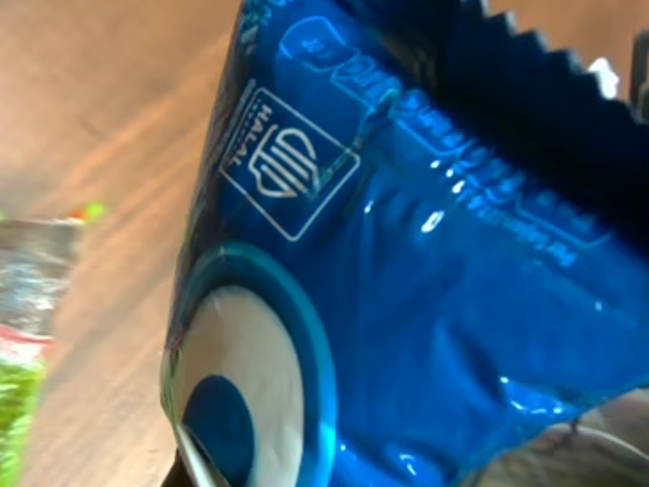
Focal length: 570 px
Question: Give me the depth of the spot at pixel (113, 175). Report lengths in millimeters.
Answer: approximately 321 mm

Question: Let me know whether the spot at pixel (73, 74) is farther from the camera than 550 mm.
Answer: no

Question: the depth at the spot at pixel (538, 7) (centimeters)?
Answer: approximately 61.5 cm

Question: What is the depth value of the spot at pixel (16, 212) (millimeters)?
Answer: approximately 286 mm

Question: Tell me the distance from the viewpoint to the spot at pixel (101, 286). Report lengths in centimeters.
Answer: approximately 31.6 cm

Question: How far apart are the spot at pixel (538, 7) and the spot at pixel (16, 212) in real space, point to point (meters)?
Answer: approximately 0.553 m

